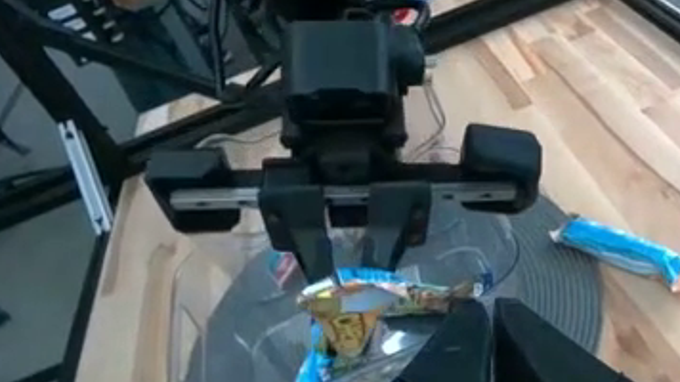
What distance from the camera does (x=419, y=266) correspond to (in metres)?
0.567

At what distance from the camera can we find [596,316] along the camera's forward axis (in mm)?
451

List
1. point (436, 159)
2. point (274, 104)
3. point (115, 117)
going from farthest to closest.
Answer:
1. point (115, 117)
2. point (274, 104)
3. point (436, 159)

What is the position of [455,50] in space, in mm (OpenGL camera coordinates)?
(161, 194, -856)

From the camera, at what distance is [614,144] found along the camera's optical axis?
0.592 metres

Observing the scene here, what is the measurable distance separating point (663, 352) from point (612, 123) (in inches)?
11.13

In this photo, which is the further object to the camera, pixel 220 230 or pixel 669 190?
pixel 669 190

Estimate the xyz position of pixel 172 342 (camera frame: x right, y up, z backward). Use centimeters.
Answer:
(-15.8, -14.7, -62.5)

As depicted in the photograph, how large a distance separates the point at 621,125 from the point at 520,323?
1.935 feet

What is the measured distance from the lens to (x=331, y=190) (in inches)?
12.03

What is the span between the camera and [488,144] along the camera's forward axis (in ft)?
0.947

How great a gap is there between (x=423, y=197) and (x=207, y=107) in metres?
0.704

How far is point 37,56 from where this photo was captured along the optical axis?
0.815 meters

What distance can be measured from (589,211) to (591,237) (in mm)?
57

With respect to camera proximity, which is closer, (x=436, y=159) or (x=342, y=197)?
(x=342, y=197)

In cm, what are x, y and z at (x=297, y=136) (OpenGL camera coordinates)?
(-1.9, 2.5, -30.2)

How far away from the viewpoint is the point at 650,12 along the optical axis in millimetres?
734

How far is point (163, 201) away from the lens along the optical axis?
0.314 m

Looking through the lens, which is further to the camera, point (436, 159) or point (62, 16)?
point (62, 16)

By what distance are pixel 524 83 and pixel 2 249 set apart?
8.629ft

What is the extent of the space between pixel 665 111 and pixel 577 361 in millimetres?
613

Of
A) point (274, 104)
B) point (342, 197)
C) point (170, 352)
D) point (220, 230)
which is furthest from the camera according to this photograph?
point (274, 104)

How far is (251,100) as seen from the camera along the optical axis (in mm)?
884
